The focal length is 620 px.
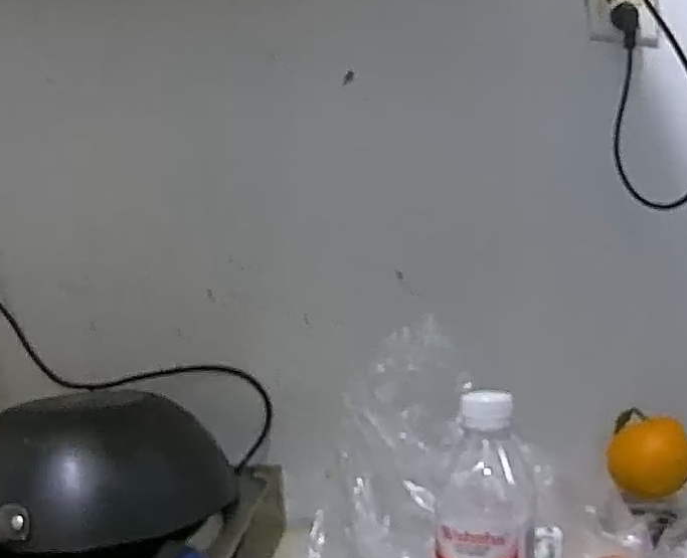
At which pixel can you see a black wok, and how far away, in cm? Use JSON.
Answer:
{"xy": [93, 473], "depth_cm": 47.0}

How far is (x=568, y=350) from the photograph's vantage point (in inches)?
26.40

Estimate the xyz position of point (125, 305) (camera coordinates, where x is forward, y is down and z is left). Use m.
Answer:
(0.746, 0.025, 0.277)

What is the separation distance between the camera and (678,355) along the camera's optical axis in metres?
0.65

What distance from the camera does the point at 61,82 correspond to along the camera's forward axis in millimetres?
764

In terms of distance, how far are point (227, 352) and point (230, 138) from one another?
0.840 feet

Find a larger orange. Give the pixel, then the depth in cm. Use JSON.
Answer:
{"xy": [651, 455], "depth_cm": 54.8}

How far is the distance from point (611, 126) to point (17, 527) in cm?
73.1

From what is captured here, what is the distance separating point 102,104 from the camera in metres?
0.75

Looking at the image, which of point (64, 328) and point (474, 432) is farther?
point (64, 328)

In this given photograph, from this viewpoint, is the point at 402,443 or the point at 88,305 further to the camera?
the point at 88,305

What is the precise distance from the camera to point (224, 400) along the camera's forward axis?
0.72 metres

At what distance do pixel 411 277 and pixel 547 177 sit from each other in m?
0.20

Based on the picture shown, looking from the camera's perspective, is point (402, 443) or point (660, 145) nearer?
point (402, 443)

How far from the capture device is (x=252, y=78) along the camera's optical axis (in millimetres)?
726

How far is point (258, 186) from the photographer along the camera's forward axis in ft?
2.37

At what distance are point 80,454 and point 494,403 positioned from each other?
0.35 meters

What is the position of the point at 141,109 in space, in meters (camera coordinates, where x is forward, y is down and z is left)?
(0.746, -0.223, 0.263)

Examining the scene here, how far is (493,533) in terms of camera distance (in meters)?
0.33
